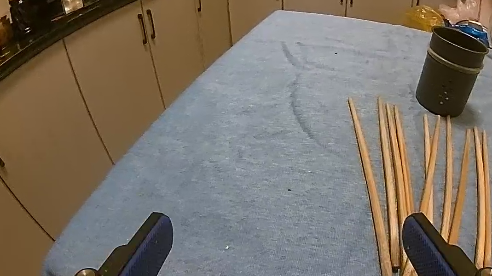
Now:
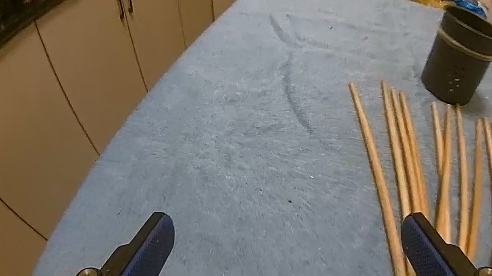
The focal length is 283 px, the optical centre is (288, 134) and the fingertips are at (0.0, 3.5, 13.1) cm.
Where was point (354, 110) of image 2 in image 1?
[351, 120]
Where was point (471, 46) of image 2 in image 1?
[456, 61]
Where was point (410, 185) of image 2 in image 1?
[397, 181]
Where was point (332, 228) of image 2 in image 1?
[326, 213]
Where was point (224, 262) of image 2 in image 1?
[229, 235]
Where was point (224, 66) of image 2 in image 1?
[240, 84]
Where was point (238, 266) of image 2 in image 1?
[241, 238]
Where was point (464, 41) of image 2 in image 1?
[450, 57]
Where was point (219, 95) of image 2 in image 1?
[235, 106]
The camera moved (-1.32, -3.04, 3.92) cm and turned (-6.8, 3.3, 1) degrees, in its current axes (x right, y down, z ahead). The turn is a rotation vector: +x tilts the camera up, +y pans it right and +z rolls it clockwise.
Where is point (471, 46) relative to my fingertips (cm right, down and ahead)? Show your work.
In image 1: (456, 61)
Lens distortion: too large to triangulate
Estimated depth ≈ 24.5 cm
Right of the camera ≈ 19.4 cm
Down from the camera ≈ -9.4 cm
Offset = (right, down, depth) - fingertips = (19.4, -9.4, 24.5) - (0.0, 3.5, 13.1) = (19.4, -12.9, 11.4) cm
Would the fingertips close on that exact spot? no
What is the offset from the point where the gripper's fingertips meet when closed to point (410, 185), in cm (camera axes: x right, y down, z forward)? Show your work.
In image 1: (397, 181)
Lens distortion: noticeable, but triangulation still works here
Corrected for the turn = (397, 181) rotated by (6.8, -3.3, -1) degrees = (378, 145)
Disparity in y = 145 - 185 = -40 px
Pixels from centre = 145 - 134 = 11 px
Depth = (focal length × move down - pixels from centre × move ahead) / disparity = (283 × (-3.04) - 11 × 3.92) / (-40) = (-860.32 - 43.12) / (-40) = -903.44 / (-40) = 22.6 cm
Right of the camera ≈ 10.6 cm
Down from the camera ≈ 4.4 cm
Offset = (right, down, depth) - fingertips = (10.6, 4.4, 22.6) - (0.0, 3.5, 13.1) = (10.6, 0.9, 9.5) cm
Would the fingertips close on that exact spot? no
